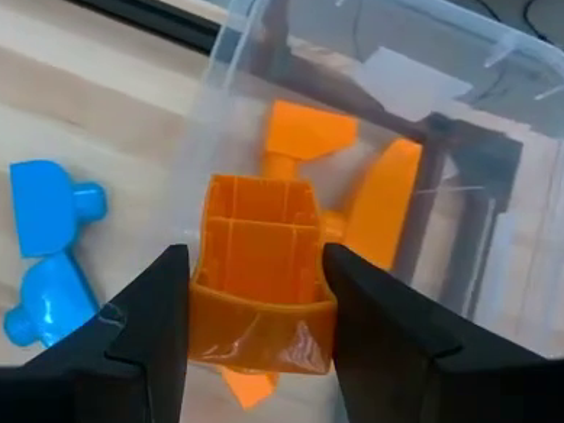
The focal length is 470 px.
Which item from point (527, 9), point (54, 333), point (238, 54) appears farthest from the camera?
point (527, 9)

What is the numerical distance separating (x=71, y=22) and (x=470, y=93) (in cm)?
28.6

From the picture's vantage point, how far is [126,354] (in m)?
0.059

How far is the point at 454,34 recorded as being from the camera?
9.90 inches

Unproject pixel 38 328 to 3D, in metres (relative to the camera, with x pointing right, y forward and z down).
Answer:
(-0.156, 0.288, 0.075)

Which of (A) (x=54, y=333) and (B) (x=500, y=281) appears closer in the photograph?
(A) (x=54, y=333)

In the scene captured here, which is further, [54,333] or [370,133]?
[370,133]

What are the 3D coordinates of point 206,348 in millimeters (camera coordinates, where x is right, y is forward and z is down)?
(-15, 93, 27)

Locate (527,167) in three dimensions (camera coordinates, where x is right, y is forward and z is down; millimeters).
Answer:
(187, 389, -35)

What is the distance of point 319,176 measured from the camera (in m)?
0.368

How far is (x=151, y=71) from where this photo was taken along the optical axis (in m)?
0.350

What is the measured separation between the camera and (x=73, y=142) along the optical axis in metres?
0.332

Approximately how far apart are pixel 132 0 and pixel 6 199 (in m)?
0.174

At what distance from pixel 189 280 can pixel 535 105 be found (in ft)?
0.842

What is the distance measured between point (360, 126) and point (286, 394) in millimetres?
208

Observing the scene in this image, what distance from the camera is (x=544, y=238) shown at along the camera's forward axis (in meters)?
0.262

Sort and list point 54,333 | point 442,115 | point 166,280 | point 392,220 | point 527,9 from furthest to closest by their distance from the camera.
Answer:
point 527,9 → point 392,220 → point 442,115 → point 54,333 → point 166,280

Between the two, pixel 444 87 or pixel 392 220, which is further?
pixel 392 220

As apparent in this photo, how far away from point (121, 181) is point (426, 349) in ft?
1.009

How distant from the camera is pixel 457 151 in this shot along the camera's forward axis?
377 mm

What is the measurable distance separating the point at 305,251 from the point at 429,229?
0.975 ft

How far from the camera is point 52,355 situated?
58mm

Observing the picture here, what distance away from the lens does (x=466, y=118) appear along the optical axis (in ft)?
1.056
